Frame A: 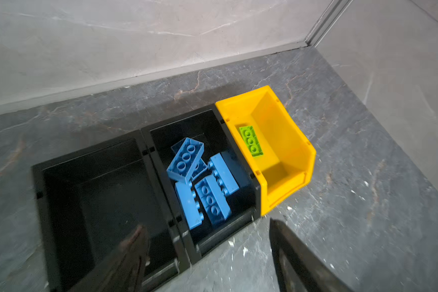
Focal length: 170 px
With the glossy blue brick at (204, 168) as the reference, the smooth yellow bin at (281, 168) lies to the right in the picture.
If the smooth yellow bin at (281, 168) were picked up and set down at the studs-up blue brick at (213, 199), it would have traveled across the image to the left.
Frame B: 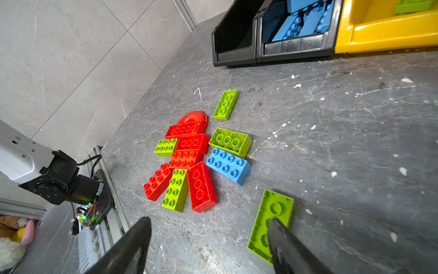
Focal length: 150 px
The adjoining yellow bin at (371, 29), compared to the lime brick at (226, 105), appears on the right side in the image.
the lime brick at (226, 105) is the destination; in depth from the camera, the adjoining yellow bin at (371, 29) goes farther
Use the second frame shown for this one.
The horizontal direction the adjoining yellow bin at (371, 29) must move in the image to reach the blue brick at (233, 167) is left.
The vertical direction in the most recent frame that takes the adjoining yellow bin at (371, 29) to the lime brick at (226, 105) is down.
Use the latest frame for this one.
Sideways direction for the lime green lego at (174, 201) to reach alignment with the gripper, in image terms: right.
